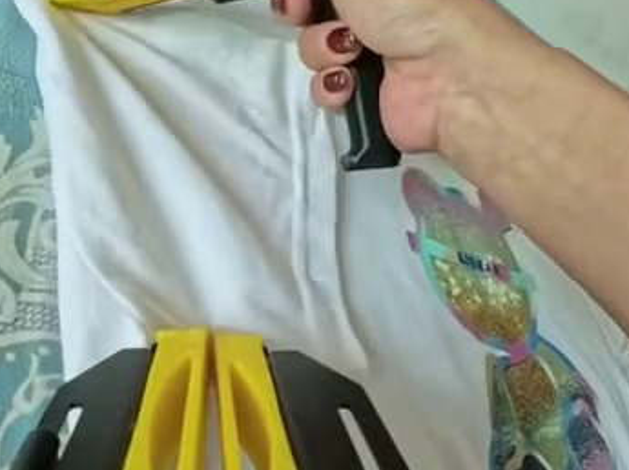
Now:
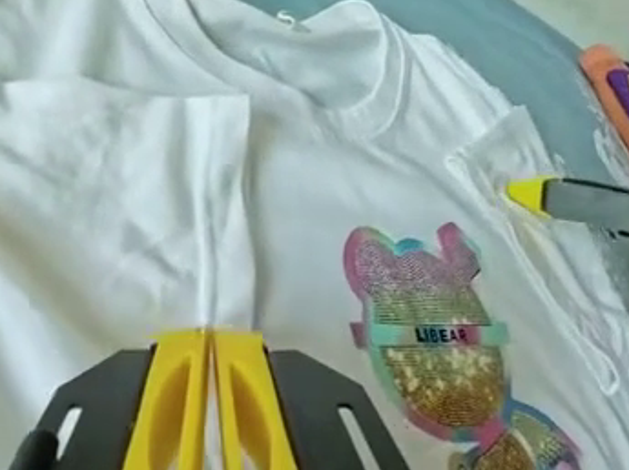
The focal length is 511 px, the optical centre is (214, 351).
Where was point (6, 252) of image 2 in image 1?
[150, 107]
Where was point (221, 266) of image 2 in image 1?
[311, 155]
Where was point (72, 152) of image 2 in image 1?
[198, 57]
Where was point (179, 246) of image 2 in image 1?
[279, 134]
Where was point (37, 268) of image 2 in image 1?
[173, 123]
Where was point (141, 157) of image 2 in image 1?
[250, 70]
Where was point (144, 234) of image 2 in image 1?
[253, 118]
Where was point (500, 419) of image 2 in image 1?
[527, 345]
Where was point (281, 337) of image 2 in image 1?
[354, 222]
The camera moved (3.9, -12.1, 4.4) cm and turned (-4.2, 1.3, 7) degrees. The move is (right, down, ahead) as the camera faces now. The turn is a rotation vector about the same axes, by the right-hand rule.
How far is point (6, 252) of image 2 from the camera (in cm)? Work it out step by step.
Match in image 1: (150, 107)
Lens distortion: too large to triangulate
Depth by eye ≈ 24.8 cm
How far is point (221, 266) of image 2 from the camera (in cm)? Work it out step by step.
Match in image 1: (311, 155)
Lens distortion: too large to triangulate
Depth by eye ≈ 29.7 cm
